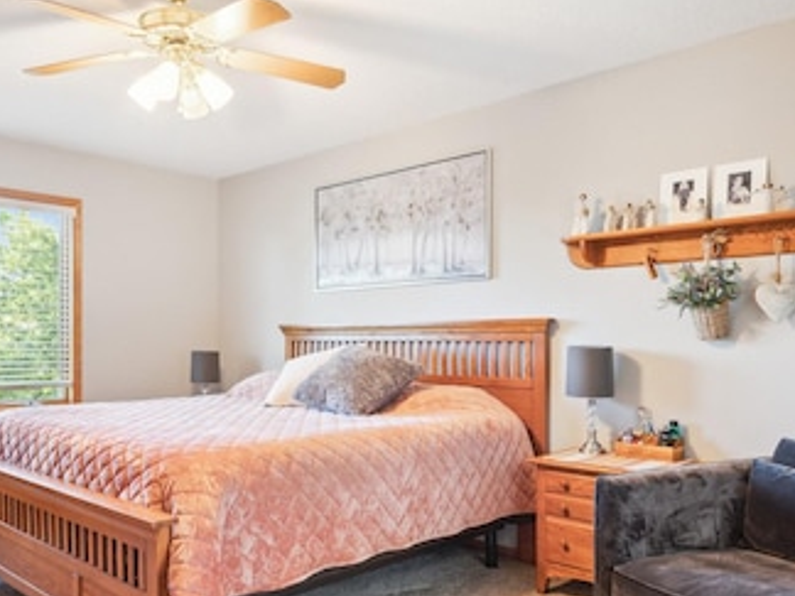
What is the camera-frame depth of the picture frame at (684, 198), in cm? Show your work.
Edges: (684, 169), (684, 222)
Real span parallel to the image plane ≈ 24.1 cm
Span in pixels = 222 - 169 = 53 px
Focal length ≈ 730 px
Depth = focal length × real span / span in pixels = 730 × 24.1 / 53 = 331.9 cm
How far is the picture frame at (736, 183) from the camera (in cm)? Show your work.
Edges: (739, 161), (739, 215)
Real span parallel to the image plane ≈ 23.8 cm
Span in pixels = 215 - 161 = 54 px
Depth = focal length × real span / span in pixels = 730 × 23.8 / 54 = 321.7 cm
